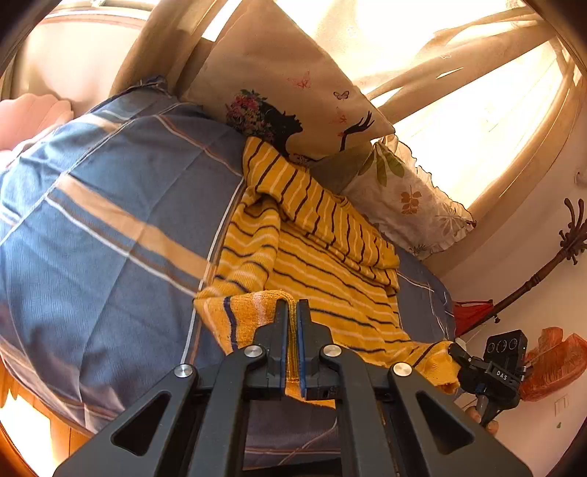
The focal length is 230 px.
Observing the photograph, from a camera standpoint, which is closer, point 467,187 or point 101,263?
point 101,263

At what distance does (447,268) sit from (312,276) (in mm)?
782

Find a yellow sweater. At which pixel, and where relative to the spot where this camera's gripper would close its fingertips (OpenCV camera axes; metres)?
(323, 264), offset (0.050, -0.006, 0.226)

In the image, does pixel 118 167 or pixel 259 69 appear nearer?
pixel 118 167

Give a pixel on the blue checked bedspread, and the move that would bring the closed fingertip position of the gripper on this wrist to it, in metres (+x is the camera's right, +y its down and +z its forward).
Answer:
(110,227), offset (-0.190, -0.054, 0.049)

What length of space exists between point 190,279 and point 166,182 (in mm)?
143

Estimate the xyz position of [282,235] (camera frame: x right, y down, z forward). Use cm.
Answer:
(-1.4, -1.6, 34.3)

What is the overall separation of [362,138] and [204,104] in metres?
0.339

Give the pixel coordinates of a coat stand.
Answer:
[543, 275]

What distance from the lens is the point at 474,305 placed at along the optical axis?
0.816 m

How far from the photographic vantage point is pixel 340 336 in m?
0.269

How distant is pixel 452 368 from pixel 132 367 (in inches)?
14.80

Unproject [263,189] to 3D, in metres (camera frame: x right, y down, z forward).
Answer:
(-0.040, -0.080, 0.311)

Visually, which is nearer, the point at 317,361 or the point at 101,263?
the point at 317,361

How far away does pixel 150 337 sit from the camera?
0.155 meters

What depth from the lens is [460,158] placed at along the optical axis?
0.501m

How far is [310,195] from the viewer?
1.355 ft

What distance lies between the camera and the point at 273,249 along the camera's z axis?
0.899 feet

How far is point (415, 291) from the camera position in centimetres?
57.1

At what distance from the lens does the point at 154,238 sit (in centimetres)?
21.1
